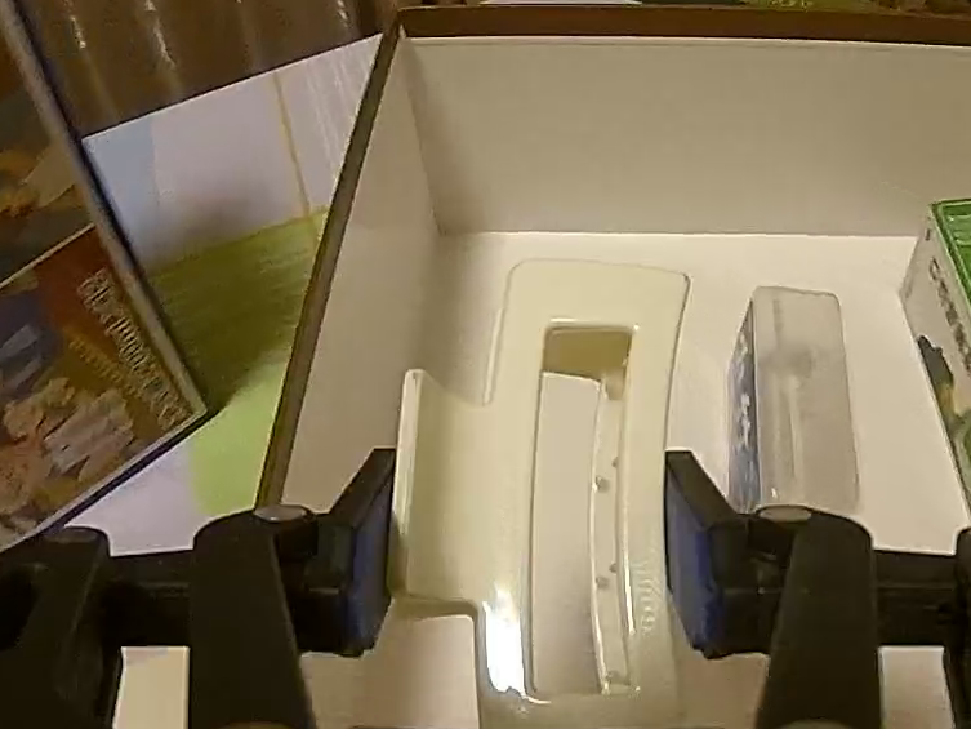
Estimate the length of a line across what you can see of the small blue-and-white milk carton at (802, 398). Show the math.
Physical size: about 4.2 cm
Endpoints: (730, 398), (849, 398)
Apparent size = 849 - 730 = 119 px
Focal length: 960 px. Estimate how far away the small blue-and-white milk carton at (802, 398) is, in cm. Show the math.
Distance from the camera = focal length * physical size / apparent size = 960 * 4.2 / 119 = 33.9 cm
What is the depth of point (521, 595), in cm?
13.1
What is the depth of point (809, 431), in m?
0.330
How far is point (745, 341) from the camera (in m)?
0.325
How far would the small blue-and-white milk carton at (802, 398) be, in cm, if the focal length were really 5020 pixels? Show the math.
Distance from the camera = focal length * physical size / apparent size = 5020 * 4.2 / 119 = 177.2 cm
